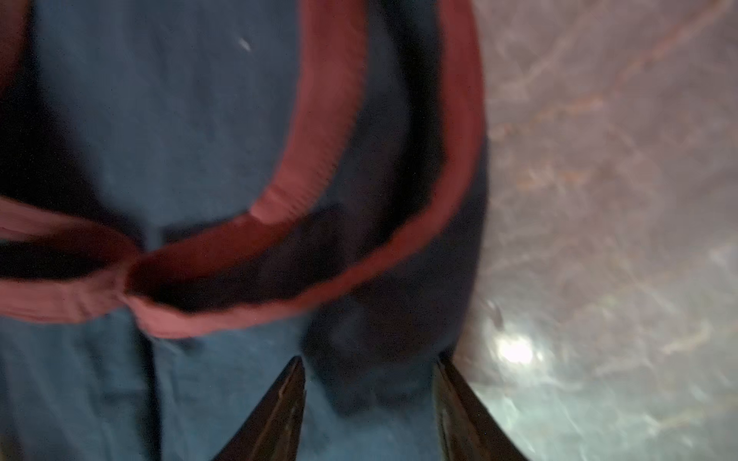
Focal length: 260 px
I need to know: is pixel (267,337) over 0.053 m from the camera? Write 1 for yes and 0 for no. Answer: 1
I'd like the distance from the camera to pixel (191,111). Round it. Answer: Roughly 0.09 m from the viewpoint.
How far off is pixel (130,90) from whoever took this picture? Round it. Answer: Somewhere near 0.09 m.
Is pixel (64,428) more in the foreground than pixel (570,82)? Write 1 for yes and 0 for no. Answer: 0
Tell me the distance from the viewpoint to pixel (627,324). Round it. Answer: It's roughly 0.08 m from the lens.
